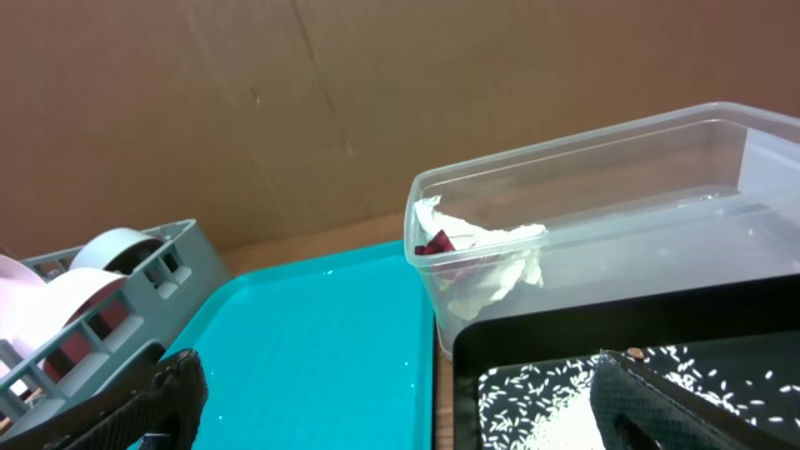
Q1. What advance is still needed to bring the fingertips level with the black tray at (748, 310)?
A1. Approximately 0.152 m

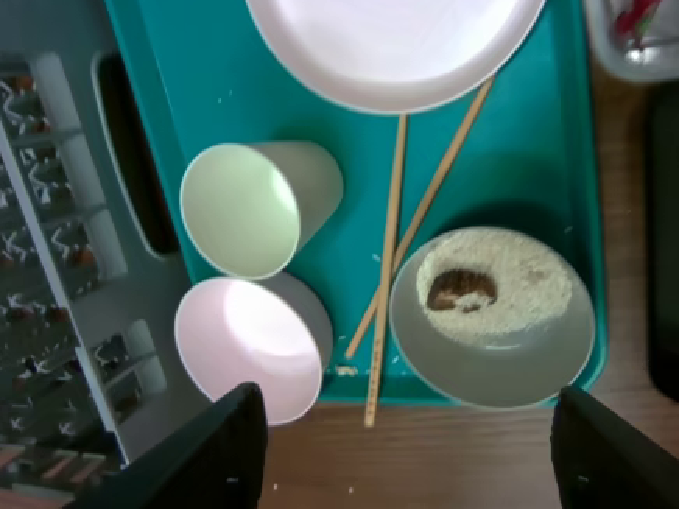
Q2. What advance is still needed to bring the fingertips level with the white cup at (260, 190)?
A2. Approximately 0.197 m

